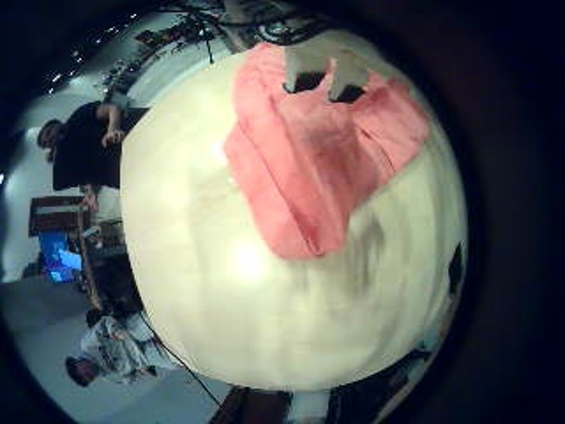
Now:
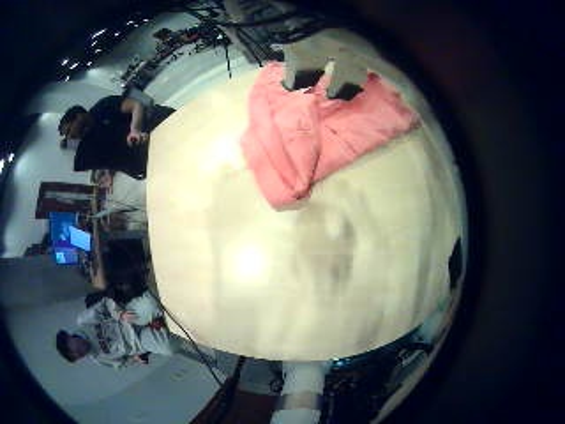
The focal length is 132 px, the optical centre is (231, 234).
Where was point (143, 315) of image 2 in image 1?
[143, 332]
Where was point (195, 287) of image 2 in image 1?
[188, 330]
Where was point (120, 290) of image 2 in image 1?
[120, 302]
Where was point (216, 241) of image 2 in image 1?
[204, 288]
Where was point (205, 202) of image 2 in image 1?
[185, 237]
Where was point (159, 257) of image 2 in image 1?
[145, 293]
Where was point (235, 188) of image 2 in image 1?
[223, 220]
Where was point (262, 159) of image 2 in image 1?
[260, 180]
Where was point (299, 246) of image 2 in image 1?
[313, 301]
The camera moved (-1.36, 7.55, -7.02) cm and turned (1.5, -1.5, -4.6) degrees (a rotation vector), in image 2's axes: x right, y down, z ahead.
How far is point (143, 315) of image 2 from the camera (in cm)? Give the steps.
In image 1: (143, 332)
Lens distortion: too large to triangulate
Estimated depth ≈ 77.0 cm
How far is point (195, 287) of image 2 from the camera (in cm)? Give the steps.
In image 1: (188, 330)
Lens distortion: too large to triangulate
Estimated depth ≈ 30.4 cm
